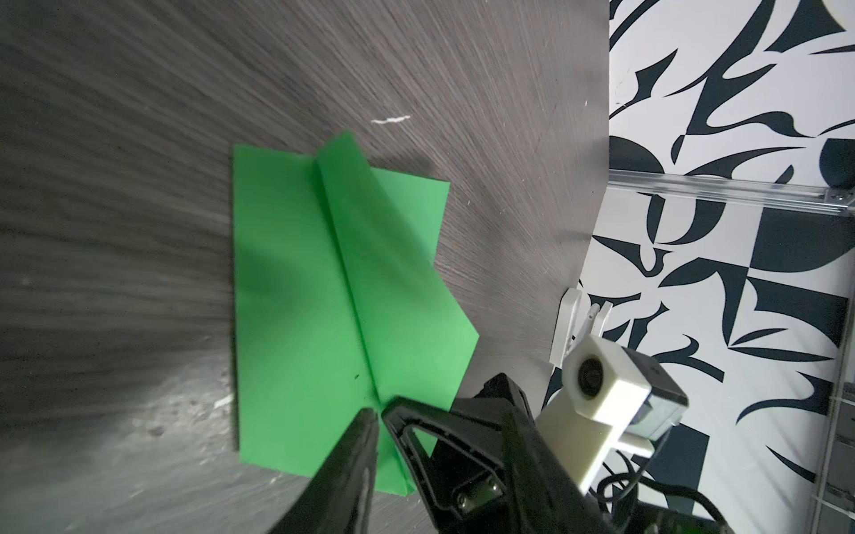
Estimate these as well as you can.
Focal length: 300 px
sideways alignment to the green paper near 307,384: Left by 0.052 m
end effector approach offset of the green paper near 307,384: 0.026 m
